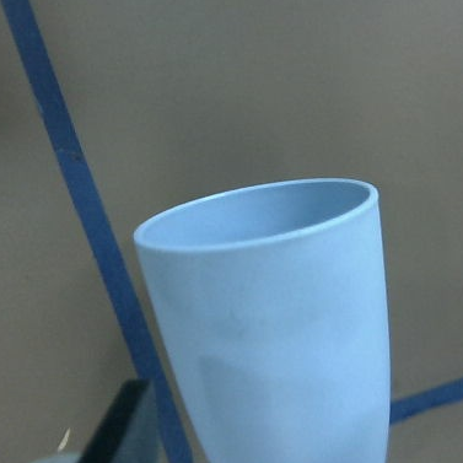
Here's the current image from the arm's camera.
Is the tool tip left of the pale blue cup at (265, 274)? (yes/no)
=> no
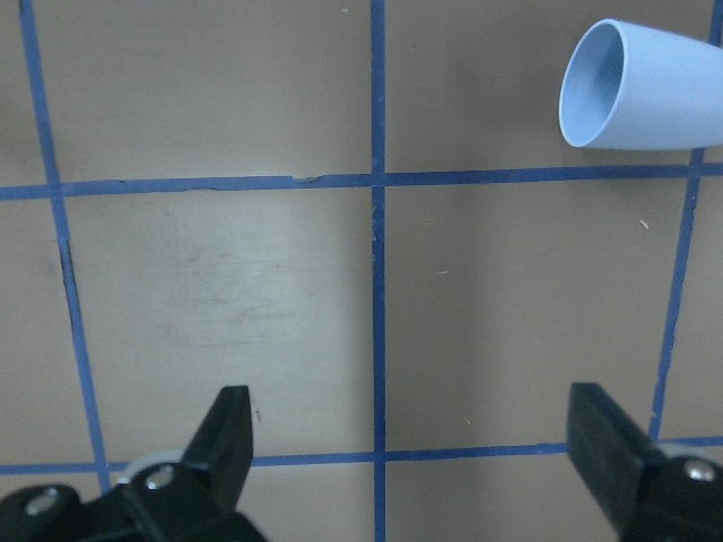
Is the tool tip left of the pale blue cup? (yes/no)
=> yes
